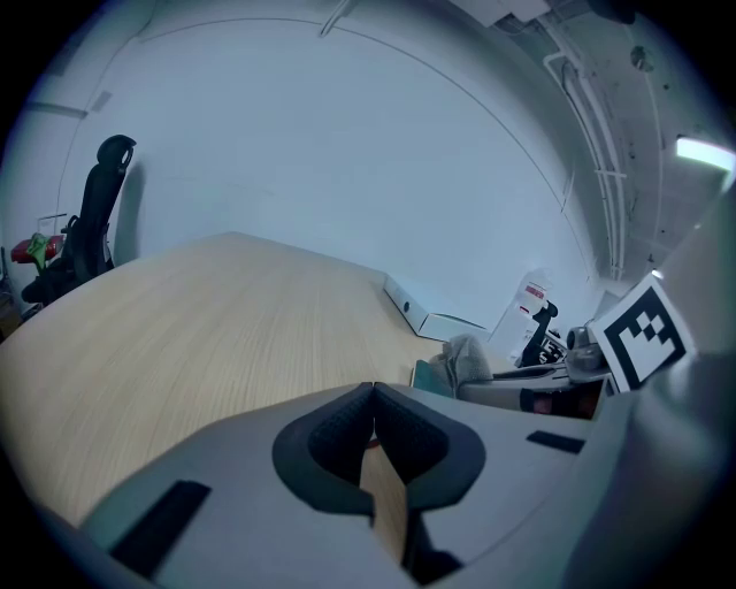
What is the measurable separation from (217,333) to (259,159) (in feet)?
2.99

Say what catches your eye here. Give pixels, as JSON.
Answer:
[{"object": "black office chair", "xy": [98, 196]}]

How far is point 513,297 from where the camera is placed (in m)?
1.43

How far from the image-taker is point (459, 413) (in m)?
0.06

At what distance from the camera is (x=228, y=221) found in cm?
70.8

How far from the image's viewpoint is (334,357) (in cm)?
23.9

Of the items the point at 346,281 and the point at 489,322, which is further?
the point at 489,322

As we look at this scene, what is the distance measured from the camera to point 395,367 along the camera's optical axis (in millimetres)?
263

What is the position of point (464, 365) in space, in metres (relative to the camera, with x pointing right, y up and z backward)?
(0.092, -0.069, -0.153)

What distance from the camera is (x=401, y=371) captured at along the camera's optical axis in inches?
10.20

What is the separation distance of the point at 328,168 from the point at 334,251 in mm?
425

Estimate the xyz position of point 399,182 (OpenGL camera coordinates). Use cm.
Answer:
(15.6, 60.8, -83.5)

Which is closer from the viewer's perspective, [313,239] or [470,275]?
[313,239]

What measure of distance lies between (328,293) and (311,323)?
0.15 m

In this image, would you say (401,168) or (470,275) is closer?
(401,168)

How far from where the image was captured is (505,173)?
93.1 centimetres

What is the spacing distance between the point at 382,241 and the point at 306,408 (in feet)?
3.11

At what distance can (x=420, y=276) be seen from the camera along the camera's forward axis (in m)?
1.09
